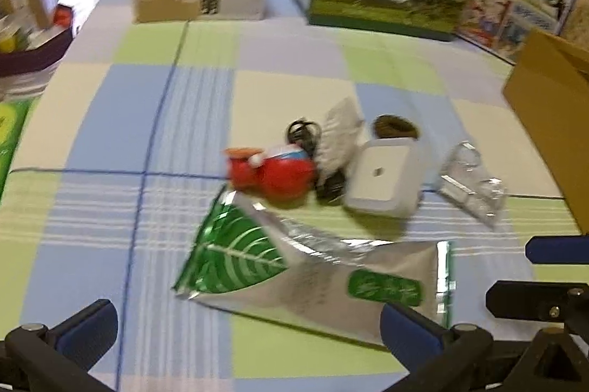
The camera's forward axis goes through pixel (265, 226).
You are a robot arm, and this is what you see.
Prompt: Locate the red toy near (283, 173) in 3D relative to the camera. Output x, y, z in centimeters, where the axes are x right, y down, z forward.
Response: 2.6, -2.5, 31.4

